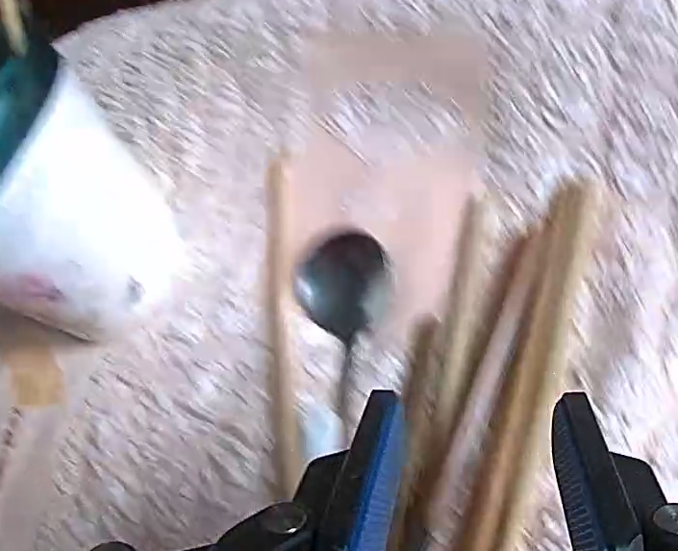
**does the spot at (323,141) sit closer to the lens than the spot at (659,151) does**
no

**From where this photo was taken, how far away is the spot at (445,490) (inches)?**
approx. 7.1 in

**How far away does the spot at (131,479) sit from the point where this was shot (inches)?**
approx. 9.8 in

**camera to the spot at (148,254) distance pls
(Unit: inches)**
approx. 11.2 in

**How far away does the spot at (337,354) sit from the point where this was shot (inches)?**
approx. 9.0 in

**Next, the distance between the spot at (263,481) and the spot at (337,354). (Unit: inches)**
approx. 2.3 in

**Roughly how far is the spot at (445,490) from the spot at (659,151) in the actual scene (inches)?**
approx. 5.6 in

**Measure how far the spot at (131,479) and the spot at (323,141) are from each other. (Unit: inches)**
approx. 7.1 in

